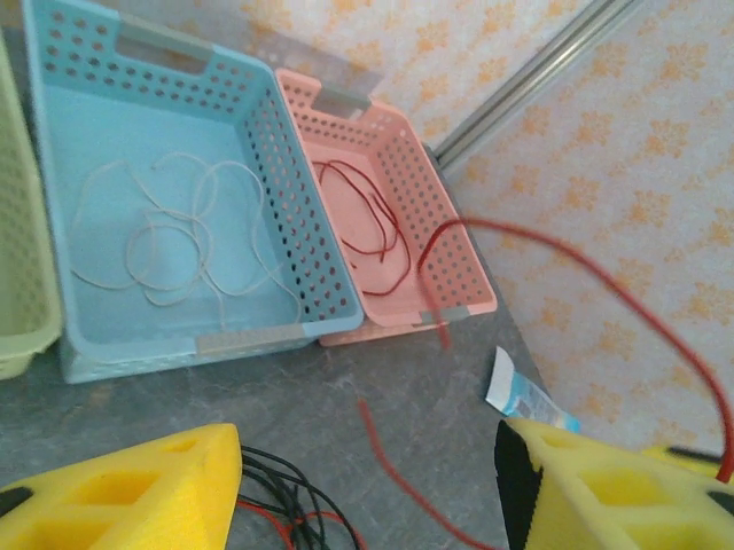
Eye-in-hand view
The gripper backs away from the blue basket seen at [110, 105] by moving to the right.
Considering only the image's vertical axis, the way the blue basket seen at [110, 105] lies from the yellow basket seen at [29, 291] is up.
To be horizontally centred in the photo, the yellow basket seen at [29, 291] would need to move right.
